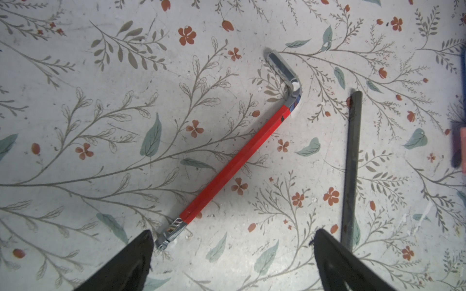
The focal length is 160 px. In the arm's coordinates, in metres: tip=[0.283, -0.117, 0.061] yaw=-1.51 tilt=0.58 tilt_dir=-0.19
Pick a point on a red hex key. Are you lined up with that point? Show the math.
Red hex key: pixel (234, 161)
Spot straight below the gripper: (222, 213)
Error right in the image ≈ 0.010 m
Error up in the image ≈ 0.042 m
Image right, in the arm's axes = (cos(yaw), sin(yaw)) = (cos(-1.51), sin(-1.51)) = (0.061, -0.998)
Image up, in the arm's axes = (-sin(yaw), cos(yaw)) = (0.998, 0.061)
Move = error right × image right + error up × image up = 0.010 × (0.061, -0.998) + 0.042 × (0.998, 0.061) = (0.043, -0.007) m
New position = tip + move = (0.283, -0.117) + (0.043, -0.007) = (0.326, -0.124) m
Distance to move = √(0.043² + (-0.007)²) = 0.044 m
Lined up (within 0.02 m)? 0.044 ≥ 0.02, so no
